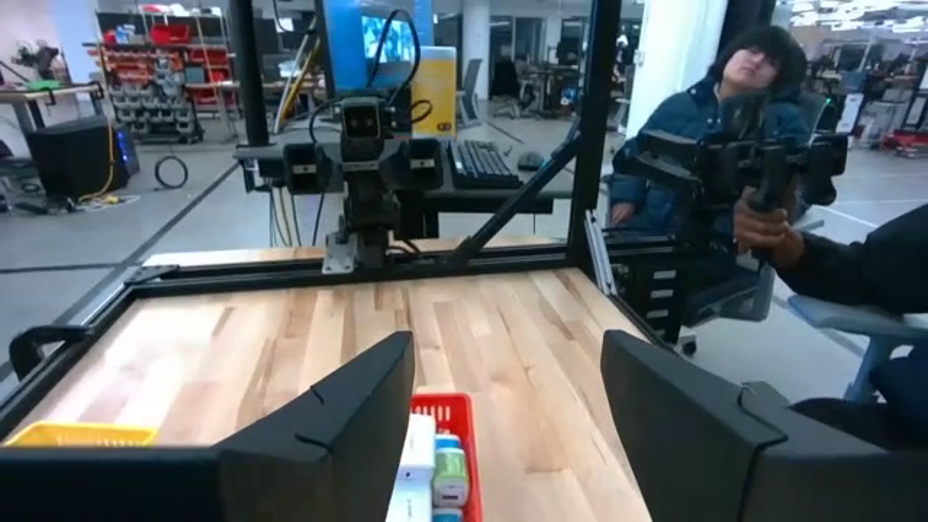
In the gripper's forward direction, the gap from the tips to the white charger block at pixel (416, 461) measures 6.8 in.
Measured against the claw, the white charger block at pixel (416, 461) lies left.
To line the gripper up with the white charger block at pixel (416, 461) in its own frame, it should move 1.9 in to the left and 7.6 in down.
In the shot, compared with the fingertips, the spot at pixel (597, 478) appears lower.
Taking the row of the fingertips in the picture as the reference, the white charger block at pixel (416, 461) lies below it.
